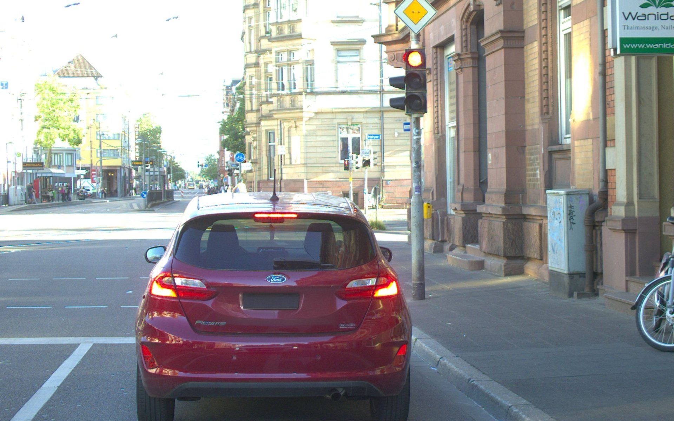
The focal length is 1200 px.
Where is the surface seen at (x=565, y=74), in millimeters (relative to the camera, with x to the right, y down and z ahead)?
(3153, -1785, 16456)

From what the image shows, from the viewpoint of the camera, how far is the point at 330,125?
65577mm

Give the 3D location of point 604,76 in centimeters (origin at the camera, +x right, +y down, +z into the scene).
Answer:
(320, -153, 1427)

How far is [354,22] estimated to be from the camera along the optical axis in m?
65.3

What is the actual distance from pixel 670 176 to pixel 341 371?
23.6ft

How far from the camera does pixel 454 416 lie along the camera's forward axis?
815 cm

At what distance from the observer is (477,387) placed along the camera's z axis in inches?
353

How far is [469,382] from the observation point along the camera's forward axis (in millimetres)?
9143

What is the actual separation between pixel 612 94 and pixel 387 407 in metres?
7.77

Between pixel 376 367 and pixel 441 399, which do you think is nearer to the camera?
pixel 376 367

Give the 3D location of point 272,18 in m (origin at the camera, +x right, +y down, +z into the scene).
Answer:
(-3.72, -11.23, 72.33)

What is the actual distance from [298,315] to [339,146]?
5872 cm

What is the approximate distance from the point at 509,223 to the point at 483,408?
9141 millimetres

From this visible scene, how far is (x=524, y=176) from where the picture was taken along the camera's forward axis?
17396 millimetres

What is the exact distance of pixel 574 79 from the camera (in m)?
16.4

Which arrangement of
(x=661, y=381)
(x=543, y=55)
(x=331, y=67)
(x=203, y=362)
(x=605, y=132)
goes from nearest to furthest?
(x=203, y=362) → (x=661, y=381) → (x=605, y=132) → (x=543, y=55) → (x=331, y=67)

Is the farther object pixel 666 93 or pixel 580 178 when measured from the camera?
pixel 580 178

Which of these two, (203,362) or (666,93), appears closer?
(203,362)

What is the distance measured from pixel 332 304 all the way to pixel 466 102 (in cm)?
1405

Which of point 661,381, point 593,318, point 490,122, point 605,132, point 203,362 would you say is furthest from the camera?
point 490,122

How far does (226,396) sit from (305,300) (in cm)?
71

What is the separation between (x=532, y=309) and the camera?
43.5ft

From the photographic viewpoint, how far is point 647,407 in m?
7.84
